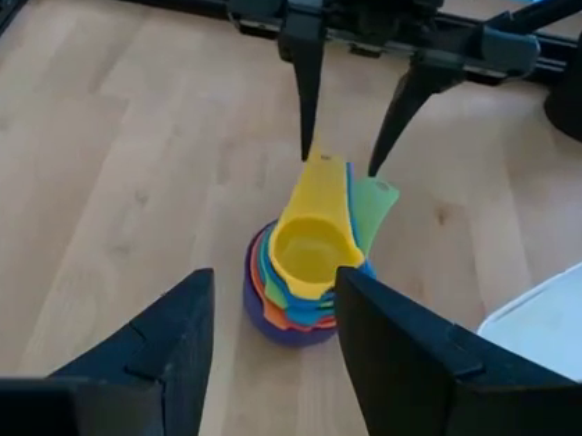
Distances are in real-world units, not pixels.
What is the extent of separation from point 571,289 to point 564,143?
229 millimetres

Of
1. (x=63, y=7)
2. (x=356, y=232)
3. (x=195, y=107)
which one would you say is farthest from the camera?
(x=63, y=7)

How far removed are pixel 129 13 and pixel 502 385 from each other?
53.4cm

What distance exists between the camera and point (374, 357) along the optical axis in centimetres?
8.5

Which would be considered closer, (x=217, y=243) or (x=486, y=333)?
(x=486, y=333)

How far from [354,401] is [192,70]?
1.123 feet

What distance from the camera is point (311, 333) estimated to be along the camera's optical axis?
284 mm

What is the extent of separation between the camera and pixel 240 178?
15.34 inches

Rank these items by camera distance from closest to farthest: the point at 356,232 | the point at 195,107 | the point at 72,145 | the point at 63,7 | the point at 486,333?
the point at 486,333 → the point at 356,232 → the point at 72,145 → the point at 195,107 → the point at 63,7

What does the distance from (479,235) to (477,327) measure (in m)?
0.087

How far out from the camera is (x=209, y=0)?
496 millimetres

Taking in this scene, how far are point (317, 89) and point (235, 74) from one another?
0.681ft

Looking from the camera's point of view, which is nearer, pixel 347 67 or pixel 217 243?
pixel 217 243

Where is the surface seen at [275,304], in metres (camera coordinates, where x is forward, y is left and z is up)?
(0.268, 0.010, -0.052)

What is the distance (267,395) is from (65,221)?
19.9cm

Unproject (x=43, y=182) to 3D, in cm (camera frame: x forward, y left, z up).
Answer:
(34.6, 20.3, 2.9)

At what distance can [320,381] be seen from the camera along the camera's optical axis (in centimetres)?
30.9

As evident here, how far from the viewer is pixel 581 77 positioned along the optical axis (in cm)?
46.9

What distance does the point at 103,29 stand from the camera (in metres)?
0.461

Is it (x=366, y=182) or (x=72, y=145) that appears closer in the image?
(x=366, y=182)

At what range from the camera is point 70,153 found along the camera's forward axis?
36.7cm

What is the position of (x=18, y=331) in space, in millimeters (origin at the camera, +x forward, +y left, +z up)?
(280, 182, -76)

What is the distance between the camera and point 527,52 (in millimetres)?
264
